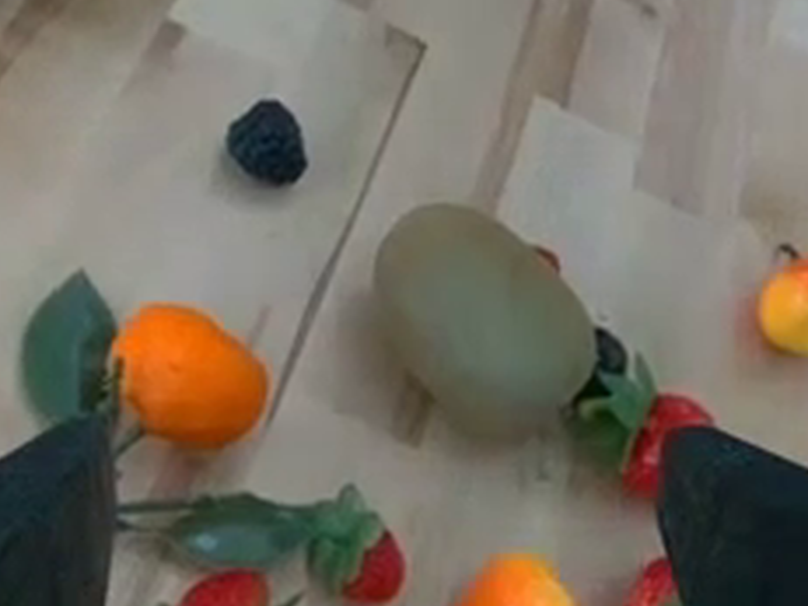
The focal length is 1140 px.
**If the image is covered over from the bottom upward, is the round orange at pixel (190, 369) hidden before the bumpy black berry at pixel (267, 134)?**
Yes.

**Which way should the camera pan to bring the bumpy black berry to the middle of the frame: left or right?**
Left.

